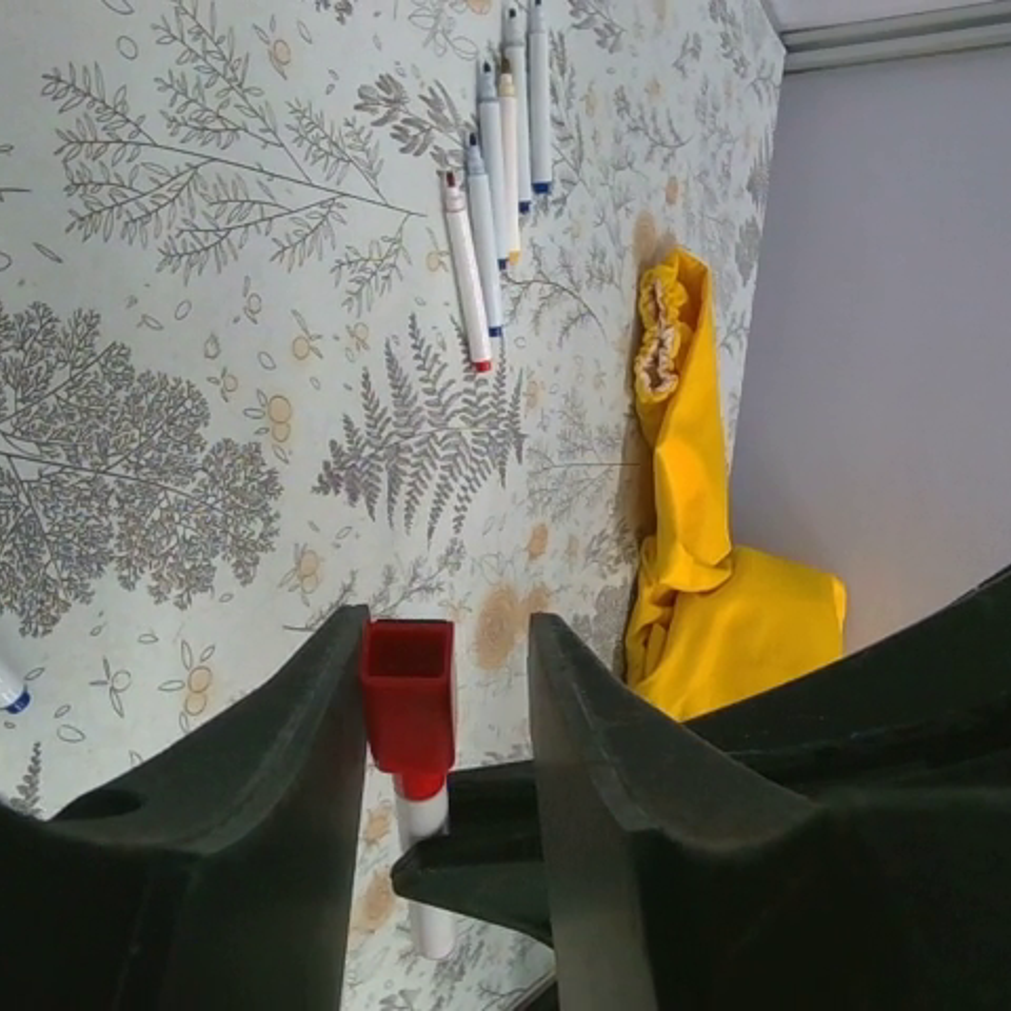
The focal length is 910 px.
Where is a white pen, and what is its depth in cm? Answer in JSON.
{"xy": [466, 272], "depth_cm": 39.4}
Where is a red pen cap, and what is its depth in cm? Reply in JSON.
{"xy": [409, 725], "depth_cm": 13.2}
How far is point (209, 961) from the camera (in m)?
0.06
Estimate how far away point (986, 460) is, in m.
0.72
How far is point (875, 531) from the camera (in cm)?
76.5
